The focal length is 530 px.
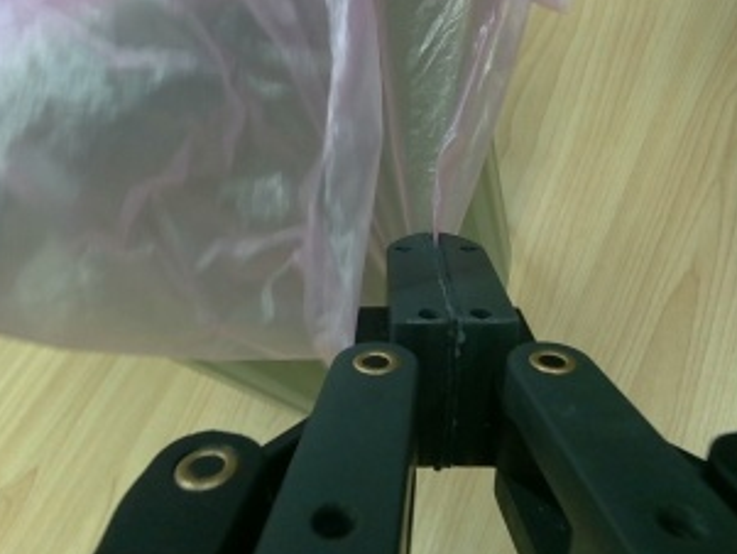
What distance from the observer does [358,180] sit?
13.7 cm

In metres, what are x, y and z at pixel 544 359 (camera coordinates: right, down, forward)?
(0.026, 0.012, 0.078)

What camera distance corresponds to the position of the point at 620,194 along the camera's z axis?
10.09 inches

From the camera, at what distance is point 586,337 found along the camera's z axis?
225mm

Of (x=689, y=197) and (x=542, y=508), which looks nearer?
(x=542, y=508)

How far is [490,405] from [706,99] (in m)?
0.261

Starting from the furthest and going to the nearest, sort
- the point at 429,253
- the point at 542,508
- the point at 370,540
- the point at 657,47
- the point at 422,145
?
1. the point at 657,47
2. the point at 422,145
3. the point at 429,253
4. the point at 542,508
5. the point at 370,540

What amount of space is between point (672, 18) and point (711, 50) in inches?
1.49

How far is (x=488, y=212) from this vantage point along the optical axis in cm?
24.0

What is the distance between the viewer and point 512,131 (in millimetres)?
307

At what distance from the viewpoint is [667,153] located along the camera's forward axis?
0.258m

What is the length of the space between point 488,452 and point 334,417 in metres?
0.036

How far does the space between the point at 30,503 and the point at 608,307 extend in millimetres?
320

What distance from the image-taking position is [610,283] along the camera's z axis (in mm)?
233

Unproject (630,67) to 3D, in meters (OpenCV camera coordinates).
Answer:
(0.151, -0.121, 0.297)

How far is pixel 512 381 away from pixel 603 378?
12mm

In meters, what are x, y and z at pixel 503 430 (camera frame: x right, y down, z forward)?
(0.021, 0.024, 0.083)

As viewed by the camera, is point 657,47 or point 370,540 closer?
point 370,540

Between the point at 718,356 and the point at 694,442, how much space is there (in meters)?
0.036

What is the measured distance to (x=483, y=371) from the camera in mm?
86

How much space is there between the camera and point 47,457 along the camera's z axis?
0.313 meters

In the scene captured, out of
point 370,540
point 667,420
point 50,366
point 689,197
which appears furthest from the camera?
point 50,366

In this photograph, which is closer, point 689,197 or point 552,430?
point 552,430
